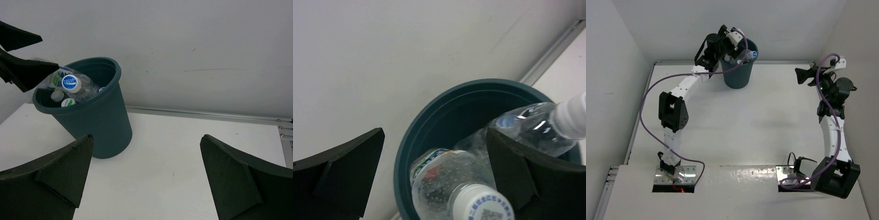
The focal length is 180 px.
From the lens, the bin located at (405, 160) is about twenty-eight centimetres away.
The camera is separated from point (335, 83) by thirty-one centimetres.
Relative to the camera, point (312, 47) sits at a depth of twenty-seven centimetres.
The vector from the bin located at (405, 160) to point (389, 176) has a length of twenty-three centimetres.
Going straight from point (312, 47) to point (332, 207) covers twenty-eight centimetres.
In camera coordinates, point (486, 48) has a depth of forty-five centimetres.
